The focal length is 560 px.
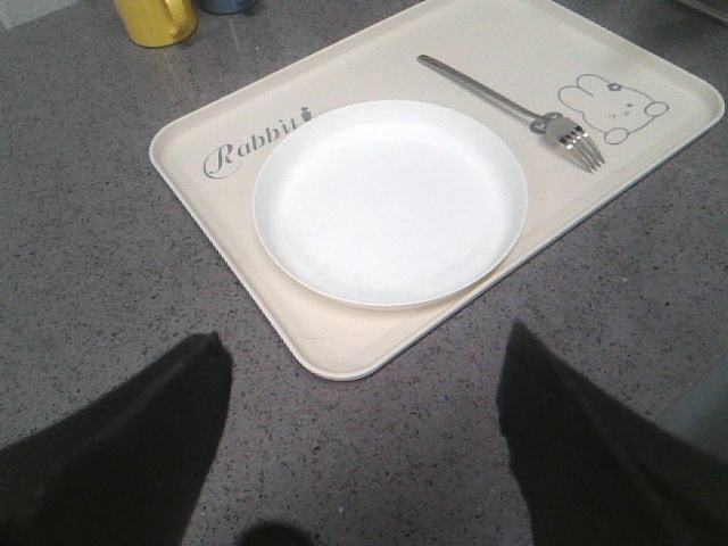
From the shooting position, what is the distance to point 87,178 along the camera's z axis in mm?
431

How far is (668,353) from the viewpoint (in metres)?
0.318

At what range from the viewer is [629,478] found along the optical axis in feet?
0.236

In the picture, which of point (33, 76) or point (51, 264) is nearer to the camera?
point (51, 264)

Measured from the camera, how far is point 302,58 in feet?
1.661

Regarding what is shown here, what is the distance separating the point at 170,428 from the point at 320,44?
478 mm

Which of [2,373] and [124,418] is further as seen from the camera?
[2,373]

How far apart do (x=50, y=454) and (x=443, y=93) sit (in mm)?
433

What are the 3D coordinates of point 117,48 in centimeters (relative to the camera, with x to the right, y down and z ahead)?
(-23.5, -19.0, 53.5)

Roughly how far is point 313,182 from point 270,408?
16.7 centimetres

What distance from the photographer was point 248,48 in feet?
1.708

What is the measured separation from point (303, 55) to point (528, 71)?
0.199m

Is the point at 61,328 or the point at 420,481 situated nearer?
the point at 420,481

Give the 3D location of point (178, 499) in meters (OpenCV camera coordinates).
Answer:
(-0.031, 0.042, 0.093)

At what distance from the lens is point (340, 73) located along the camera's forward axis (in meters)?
0.486

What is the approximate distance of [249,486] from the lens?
0.948ft

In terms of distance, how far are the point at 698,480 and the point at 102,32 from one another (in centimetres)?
61.8

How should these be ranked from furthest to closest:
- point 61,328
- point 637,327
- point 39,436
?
1. point 61,328
2. point 637,327
3. point 39,436

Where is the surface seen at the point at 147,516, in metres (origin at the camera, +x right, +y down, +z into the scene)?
(-0.032, 0.040, 0.084)

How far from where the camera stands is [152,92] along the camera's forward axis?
0.490 m

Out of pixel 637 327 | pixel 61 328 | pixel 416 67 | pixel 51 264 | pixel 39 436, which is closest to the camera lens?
pixel 39 436

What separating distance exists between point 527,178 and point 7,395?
359mm

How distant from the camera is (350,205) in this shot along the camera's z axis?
0.392m
